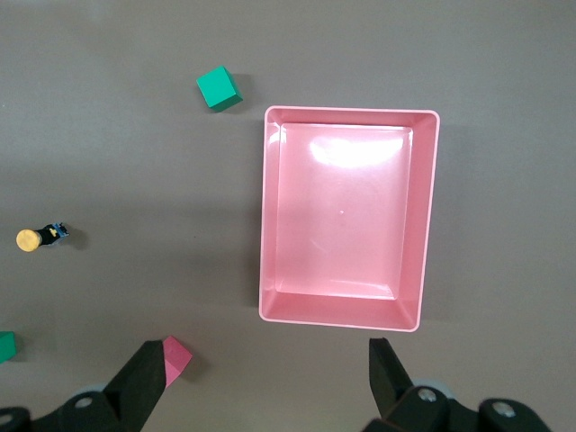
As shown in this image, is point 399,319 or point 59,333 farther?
point 59,333

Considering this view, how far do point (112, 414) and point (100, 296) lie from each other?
0.66 meters

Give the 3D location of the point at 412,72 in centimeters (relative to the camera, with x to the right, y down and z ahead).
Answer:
(19.6, -23.2, 55.4)

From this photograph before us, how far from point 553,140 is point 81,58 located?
0.80 metres

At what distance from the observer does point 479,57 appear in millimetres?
541

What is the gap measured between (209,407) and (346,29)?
730 millimetres

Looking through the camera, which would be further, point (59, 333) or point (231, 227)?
point (59, 333)

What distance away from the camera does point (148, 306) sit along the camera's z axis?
660mm

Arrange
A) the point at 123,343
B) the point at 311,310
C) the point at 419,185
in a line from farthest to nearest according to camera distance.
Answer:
1. the point at 123,343
2. the point at 311,310
3. the point at 419,185

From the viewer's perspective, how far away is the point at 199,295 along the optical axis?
646 mm

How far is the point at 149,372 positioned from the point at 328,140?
1.636 feet

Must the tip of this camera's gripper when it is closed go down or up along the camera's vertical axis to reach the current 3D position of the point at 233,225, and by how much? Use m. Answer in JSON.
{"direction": "up", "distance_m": 0.046}

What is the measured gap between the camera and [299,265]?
0.62 meters

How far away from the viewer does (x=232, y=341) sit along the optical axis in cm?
65.4

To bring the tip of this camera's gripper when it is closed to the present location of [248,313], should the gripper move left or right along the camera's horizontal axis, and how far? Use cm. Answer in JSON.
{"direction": "left", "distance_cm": 6.5}

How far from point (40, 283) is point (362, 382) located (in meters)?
0.65

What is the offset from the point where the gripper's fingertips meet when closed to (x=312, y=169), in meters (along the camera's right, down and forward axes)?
(0.049, -0.141, 0.427)

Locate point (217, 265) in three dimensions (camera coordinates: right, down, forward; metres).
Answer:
(-0.132, 0.088, 0.634)

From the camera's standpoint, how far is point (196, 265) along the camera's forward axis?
2.094 ft

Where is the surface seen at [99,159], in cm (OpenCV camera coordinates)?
(-34.4, -10.4, 62.6)

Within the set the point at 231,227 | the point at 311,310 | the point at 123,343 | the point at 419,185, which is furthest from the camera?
the point at 123,343

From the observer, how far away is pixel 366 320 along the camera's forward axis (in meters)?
0.54

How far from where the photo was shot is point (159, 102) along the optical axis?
599mm

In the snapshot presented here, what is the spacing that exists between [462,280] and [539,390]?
0.25 meters

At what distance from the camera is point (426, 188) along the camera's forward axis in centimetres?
50.6

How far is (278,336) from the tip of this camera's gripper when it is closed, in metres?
0.51

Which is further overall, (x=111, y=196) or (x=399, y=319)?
(x=111, y=196)
